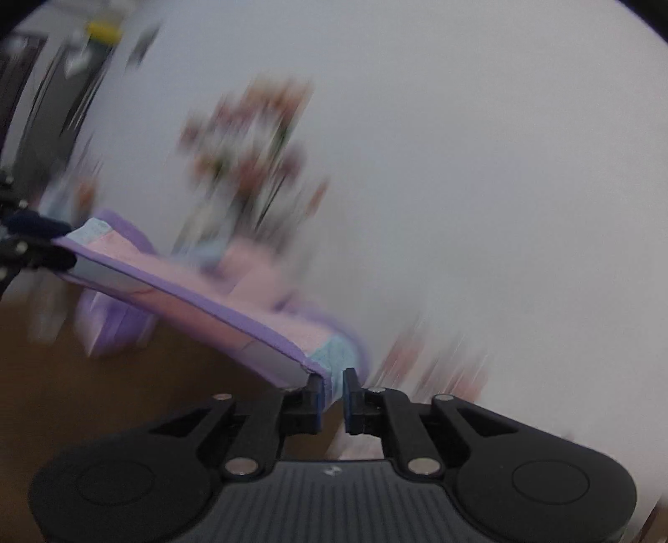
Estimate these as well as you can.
the plain pale wall located at column 480, row 166 depth value = 621 millimeters
farther from lens, pixel column 477, row 378 or pixel column 278, row 108 = Pixel column 278, row 108
pixel column 571, row 366 z-depth = 555 millimeters
camera range to pixel column 430, row 237 = 676 millimeters
straight-line distance pixel column 532, row 133 to the plain pale wall located at column 480, row 166 = 176 millimeters
